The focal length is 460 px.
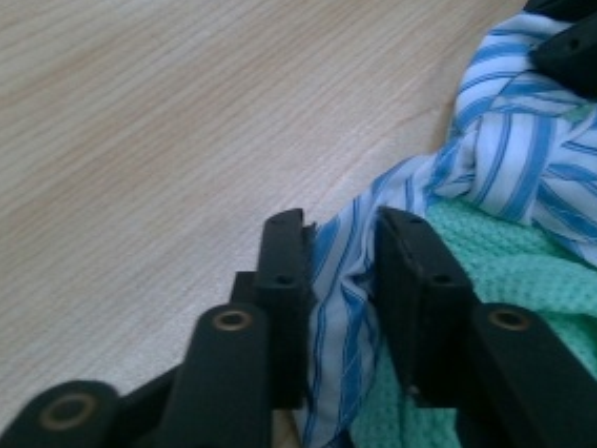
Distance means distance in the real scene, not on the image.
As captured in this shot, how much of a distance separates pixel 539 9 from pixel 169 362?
0.439 feet

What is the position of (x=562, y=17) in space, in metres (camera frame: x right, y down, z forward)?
(0.071, -0.055, 0.122)

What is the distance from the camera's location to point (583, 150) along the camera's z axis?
0.10m

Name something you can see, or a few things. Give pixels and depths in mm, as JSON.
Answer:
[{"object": "striped fabric", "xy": [343, 287], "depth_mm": 90}, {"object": "green knit", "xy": [543, 276], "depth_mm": 94}]

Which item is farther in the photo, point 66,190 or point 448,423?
point 66,190

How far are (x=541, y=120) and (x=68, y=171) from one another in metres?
0.11

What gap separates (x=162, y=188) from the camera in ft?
0.39

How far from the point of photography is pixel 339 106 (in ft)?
0.43

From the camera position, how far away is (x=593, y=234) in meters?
0.10

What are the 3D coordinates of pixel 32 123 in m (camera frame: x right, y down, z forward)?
(-0.071, -0.027, 0.120)

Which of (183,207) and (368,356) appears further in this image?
(183,207)

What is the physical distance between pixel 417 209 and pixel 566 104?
53 millimetres

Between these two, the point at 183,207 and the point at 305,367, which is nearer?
the point at 305,367

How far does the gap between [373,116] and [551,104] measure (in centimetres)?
4.5

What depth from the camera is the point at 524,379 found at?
0.05 meters

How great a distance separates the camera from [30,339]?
0.10 meters

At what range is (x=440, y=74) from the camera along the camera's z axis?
0.14 metres

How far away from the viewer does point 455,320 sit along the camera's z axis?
2.76 inches
